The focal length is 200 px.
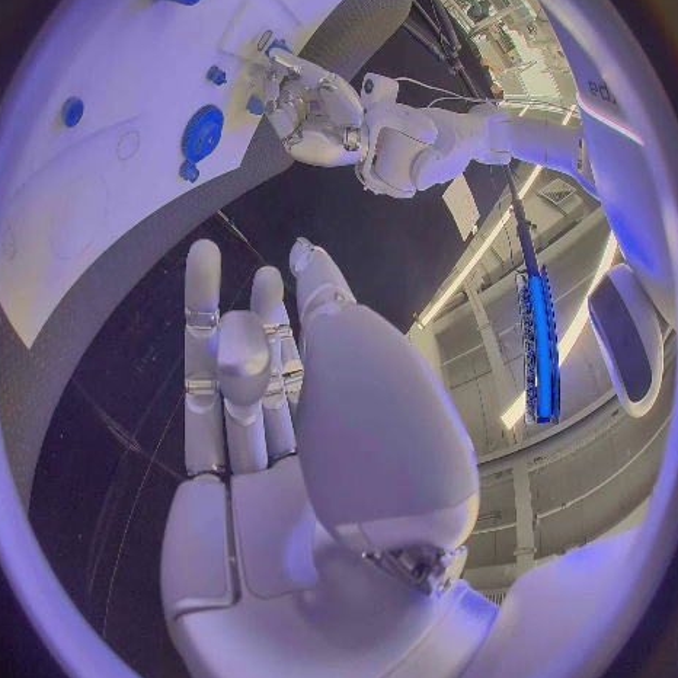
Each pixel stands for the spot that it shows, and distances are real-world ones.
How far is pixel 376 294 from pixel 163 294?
114.9 cm

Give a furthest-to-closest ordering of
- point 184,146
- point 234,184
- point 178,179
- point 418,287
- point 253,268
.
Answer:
point 418,287 > point 253,268 > point 234,184 > point 178,179 > point 184,146

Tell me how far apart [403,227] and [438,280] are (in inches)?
15.55

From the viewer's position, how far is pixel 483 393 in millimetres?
2274

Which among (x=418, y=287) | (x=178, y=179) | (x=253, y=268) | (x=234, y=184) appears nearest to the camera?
(x=178, y=179)

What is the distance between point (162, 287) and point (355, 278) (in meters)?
1.019

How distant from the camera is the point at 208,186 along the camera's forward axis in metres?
0.257

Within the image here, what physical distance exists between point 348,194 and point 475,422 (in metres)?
2.714

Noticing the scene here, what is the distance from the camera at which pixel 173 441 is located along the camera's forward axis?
20.48 inches

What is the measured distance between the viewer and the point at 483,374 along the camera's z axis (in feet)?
7.693

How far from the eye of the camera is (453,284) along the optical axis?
226.3 centimetres

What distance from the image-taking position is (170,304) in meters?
0.615

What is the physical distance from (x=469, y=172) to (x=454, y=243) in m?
0.397

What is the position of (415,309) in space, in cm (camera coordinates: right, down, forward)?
(53.5, -16.5, 131.0)

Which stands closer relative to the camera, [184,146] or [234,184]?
[184,146]

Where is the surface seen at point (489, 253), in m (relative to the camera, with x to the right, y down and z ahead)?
(2.316, -1.028, 2.392)

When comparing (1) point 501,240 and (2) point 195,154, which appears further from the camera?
(1) point 501,240

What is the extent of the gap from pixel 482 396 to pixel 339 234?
2585 millimetres

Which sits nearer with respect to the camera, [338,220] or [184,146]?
[184,146]

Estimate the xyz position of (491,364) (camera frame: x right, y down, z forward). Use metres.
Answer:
(1.717, 0.239, 1.833)

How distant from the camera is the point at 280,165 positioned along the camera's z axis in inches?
20.83

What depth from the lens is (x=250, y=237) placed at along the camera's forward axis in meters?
0.979

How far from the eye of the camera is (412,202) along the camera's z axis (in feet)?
3.214
